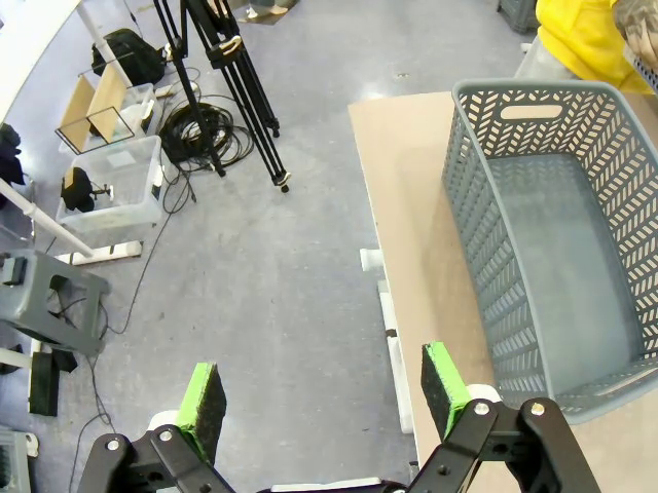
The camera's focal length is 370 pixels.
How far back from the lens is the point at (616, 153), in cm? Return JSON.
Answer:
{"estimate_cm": 32.7}
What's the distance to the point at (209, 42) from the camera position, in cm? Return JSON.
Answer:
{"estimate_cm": 95.4}
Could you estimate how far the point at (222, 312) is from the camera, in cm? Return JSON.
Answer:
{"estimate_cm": 130.2}
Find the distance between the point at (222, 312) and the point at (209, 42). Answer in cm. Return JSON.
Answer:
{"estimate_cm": 91.6}
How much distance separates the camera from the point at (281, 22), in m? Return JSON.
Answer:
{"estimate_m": 1.975}
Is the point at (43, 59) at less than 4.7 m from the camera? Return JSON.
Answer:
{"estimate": true}
